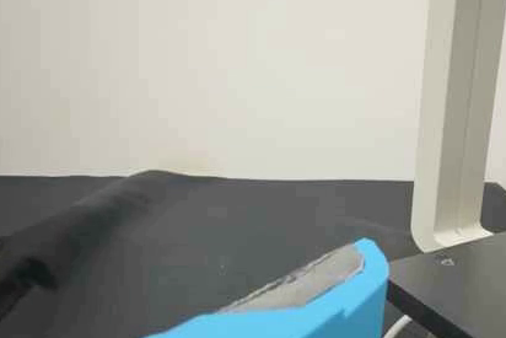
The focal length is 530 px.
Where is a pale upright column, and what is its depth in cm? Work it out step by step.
Position in the image: (459, 64)
Edges: (422, 68), (498, 75)
Apparent size = √((498 - 422)² + (75 - 68)²) = 76 px
Actual size ≈ 4.7 cm
Distance = focal length · actual size / apparent size = 530 · 4.7 / 76 = 32.8 cm
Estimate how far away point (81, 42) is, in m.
0.92
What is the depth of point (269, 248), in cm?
72.3
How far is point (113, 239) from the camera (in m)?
0.75
